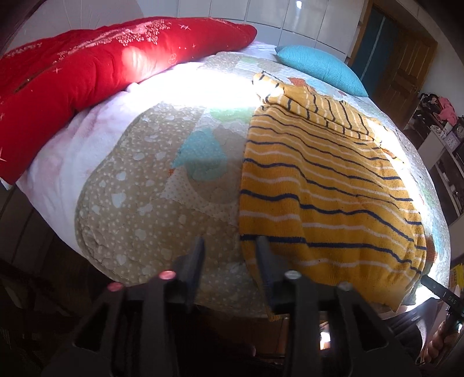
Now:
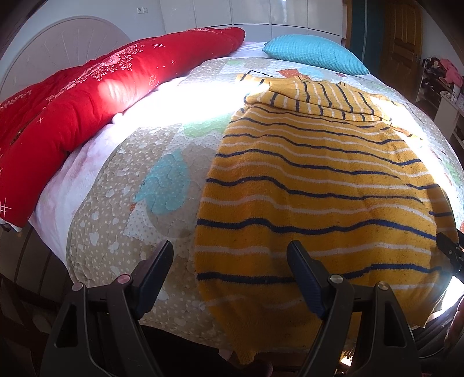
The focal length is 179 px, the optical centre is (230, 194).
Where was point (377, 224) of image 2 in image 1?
[368, 213]
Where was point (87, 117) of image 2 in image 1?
[106, 78]
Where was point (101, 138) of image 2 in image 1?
[115, 104]
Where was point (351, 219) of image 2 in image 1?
[349, 207]
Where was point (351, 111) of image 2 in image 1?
[350, 128]
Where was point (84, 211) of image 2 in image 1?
[105, 171]
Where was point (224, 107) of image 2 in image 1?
[244, 101]
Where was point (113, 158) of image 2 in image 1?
[136, 124]
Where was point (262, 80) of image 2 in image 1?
[277, 84]
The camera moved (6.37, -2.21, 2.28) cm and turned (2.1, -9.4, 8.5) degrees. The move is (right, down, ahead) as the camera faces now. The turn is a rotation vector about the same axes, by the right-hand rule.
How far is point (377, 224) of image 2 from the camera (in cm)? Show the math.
Same point in image 1: (368, 213)
Lens distortion: too large to triangulate
Estimated depth: about 10.8 cm
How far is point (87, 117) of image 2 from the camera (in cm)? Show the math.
Same point in image 1: (106, 78)
Lens distortion: too large to triangulate
Estimated depth: about 25.6 cm
